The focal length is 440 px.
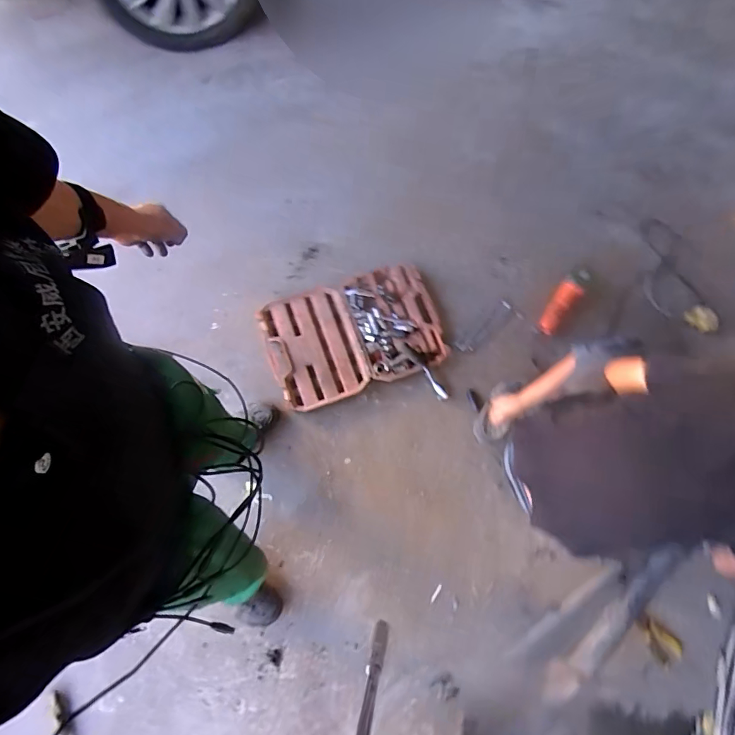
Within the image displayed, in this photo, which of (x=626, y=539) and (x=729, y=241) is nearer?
(x=626, y=539)

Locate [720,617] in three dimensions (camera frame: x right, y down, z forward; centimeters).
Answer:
(105.6, 74.8, 132.2)

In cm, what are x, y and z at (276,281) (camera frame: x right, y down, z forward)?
(-31.6, -29.6, 153.3)

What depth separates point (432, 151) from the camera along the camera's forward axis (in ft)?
5.723

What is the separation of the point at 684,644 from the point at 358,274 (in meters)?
1.546

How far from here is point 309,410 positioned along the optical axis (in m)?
1.424

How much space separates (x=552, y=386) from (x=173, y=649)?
4.311 feet

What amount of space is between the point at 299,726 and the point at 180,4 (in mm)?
2294

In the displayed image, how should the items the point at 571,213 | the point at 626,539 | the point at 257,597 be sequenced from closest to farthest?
the point at 626,539, the point at 257,597, the point at 571,213

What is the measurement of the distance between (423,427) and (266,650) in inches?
31.51

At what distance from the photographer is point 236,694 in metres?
1.244

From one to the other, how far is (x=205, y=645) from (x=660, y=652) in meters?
1.335

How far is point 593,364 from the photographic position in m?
1.238

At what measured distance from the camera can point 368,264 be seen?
154.4 centimetres

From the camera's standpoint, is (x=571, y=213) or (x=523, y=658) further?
(x=571, y=213)

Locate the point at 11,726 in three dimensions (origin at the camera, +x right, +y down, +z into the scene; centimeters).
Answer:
(-92.0, 92.6, 114.1)

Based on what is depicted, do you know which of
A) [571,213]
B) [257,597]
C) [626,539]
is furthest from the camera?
[571,213]

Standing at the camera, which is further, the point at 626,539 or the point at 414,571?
the point at 414,571

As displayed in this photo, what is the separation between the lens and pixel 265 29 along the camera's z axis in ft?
5.353

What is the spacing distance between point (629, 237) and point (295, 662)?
1874 mm

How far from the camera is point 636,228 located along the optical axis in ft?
5.638

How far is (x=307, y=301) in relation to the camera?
149.4 cm

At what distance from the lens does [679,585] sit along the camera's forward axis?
4.620ft
